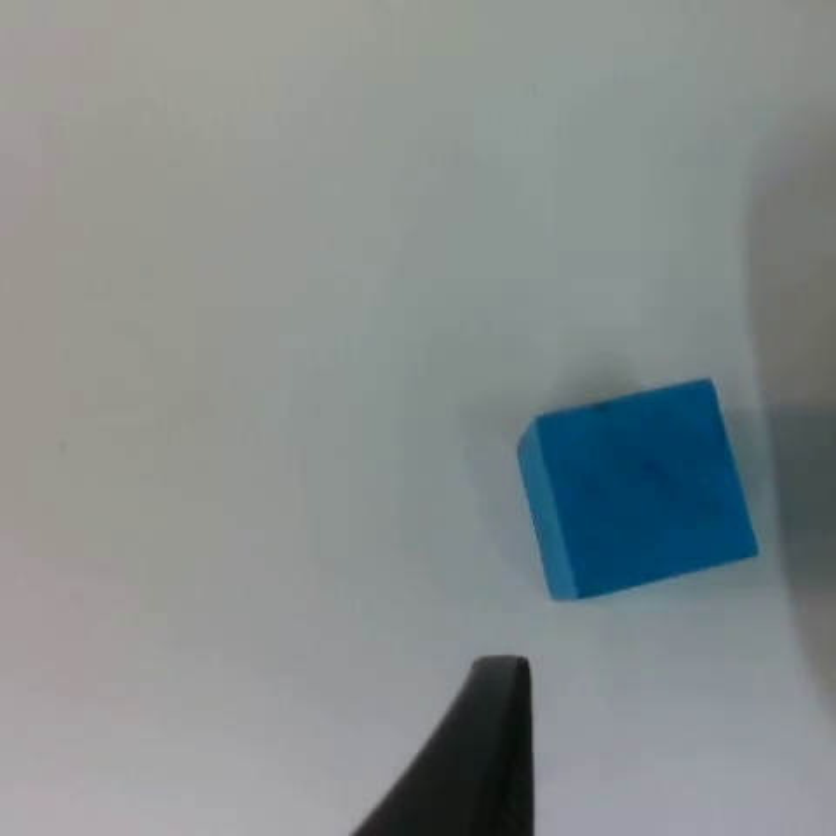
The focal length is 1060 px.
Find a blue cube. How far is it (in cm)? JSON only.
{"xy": [641, 492], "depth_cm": 27.3}
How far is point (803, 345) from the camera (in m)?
0.338
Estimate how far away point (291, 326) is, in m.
0.315
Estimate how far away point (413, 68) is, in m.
0.336
